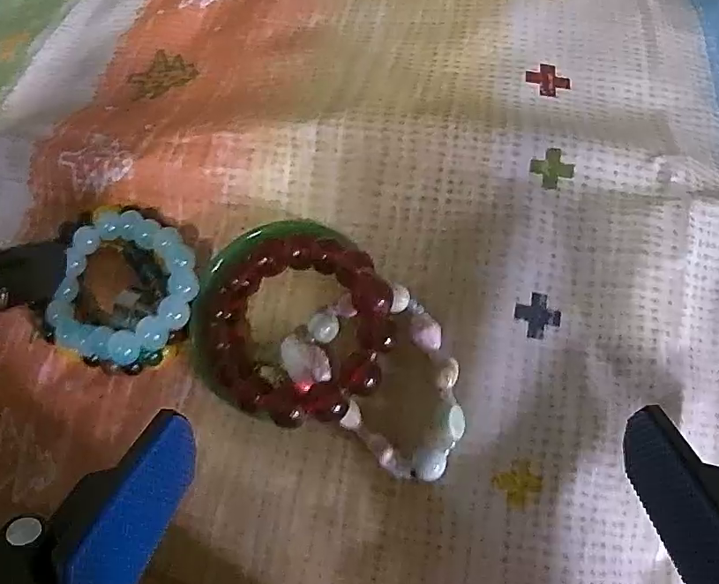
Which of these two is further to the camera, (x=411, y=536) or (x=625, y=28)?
(x=625, y=28)

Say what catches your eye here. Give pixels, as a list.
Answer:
- light blue bead bracelet [123, 294]
- dark red bead bracelet [295, 329]
- green bangle [226, 258]

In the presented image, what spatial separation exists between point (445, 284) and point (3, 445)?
0.190m

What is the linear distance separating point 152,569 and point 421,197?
16.9 centimetres

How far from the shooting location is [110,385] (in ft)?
0.631

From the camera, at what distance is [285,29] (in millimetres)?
245

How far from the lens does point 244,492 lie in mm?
172

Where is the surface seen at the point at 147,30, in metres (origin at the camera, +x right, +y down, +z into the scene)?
(-0.123, -0.144, 0.264)

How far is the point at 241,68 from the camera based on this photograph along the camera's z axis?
0.240 m

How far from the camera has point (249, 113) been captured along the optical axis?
0.701 feet

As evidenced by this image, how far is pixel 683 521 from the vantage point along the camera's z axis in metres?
0.079

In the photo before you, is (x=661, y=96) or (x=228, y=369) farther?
(x=661, y=96)

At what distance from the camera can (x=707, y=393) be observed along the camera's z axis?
0.155m

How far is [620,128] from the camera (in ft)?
0.637

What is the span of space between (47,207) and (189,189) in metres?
0.078

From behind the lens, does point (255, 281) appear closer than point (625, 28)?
Yes

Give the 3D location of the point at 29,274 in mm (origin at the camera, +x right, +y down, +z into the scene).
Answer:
(-101, -4, 144)

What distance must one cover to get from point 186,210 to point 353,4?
134 millimetres
